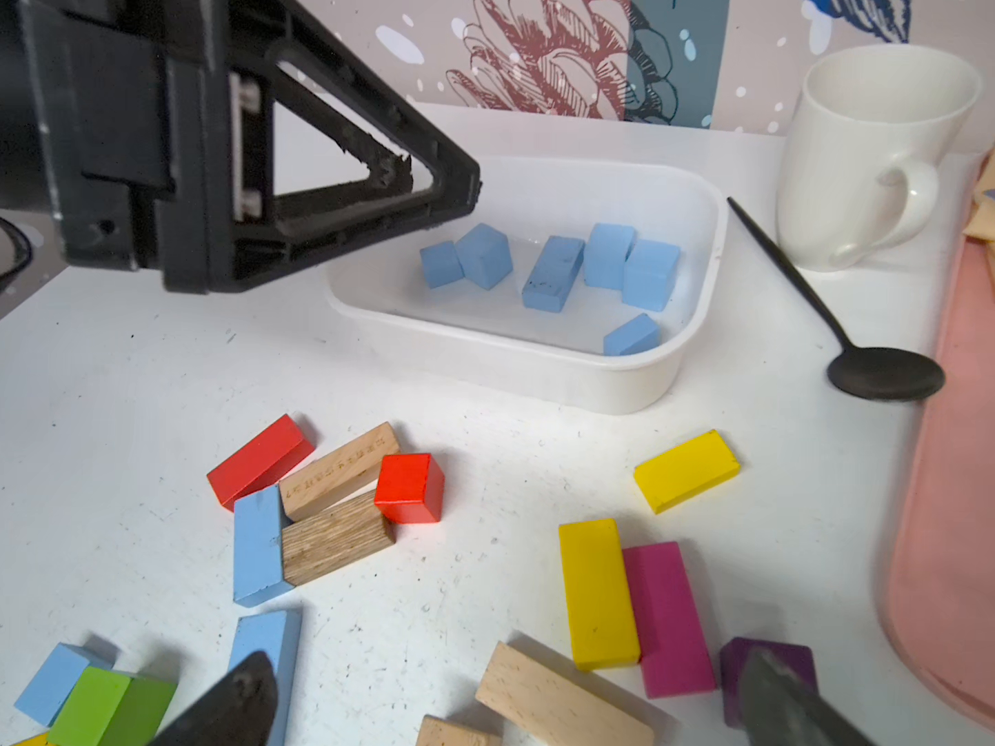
From the camera's view, which of left or right makes the statement 'the pink block at [675, 656] lies to the ___ of the blue block at [41, 702]' untrue? Format: JSON -> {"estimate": "left"}
Seen from the camera, does reaching the blue block at [41, 702] from its right put the hand between the pink block at [675, 656] and the blue block at [41, 702]? Format: JSON -> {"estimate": "yes"}
